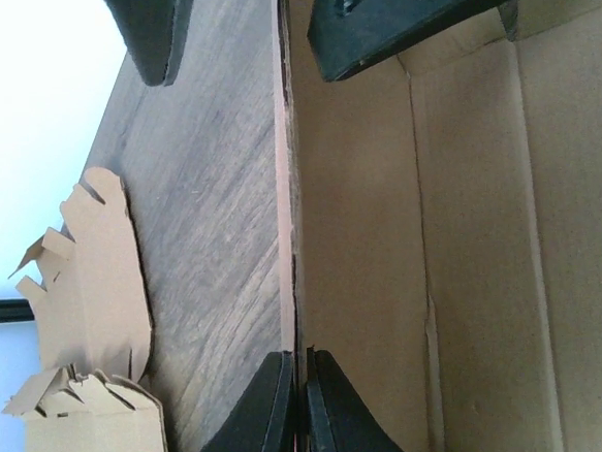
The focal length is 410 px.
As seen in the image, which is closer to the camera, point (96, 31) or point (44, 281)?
point (96, 31)

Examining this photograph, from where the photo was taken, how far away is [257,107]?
291mm

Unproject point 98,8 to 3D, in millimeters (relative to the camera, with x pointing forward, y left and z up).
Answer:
(458, 232, 250)

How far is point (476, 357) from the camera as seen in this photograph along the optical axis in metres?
0.167

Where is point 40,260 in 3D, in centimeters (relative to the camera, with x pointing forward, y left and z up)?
(57.8, 37.7, -5.0)

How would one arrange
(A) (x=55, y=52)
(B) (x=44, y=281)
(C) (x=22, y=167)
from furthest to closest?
1. (B) (x=44, y=281)
2. (C) (x=22, y=167)
3. (A) (x=55, y=52)

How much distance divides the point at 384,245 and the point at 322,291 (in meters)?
0.044

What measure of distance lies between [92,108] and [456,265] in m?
0.525

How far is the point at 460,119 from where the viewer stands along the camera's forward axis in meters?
0.180

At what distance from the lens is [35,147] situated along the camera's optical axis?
0.529 metres

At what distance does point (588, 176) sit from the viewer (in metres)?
0.146

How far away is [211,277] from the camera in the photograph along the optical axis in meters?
0.315

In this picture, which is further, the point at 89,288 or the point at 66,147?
the point at 66,147

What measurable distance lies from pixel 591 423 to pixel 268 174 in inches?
8.27

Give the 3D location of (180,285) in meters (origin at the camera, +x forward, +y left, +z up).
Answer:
(0.347, 0.104, -0.051)

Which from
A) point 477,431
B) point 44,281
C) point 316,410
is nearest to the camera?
point 316,410

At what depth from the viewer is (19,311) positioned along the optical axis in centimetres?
69.4

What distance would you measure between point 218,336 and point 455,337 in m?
0.185

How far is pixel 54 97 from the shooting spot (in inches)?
19.68

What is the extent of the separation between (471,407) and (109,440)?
0.353 metres

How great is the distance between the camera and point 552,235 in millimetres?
152

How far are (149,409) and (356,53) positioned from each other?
33.9 cm

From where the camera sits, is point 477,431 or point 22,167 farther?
point 22,167
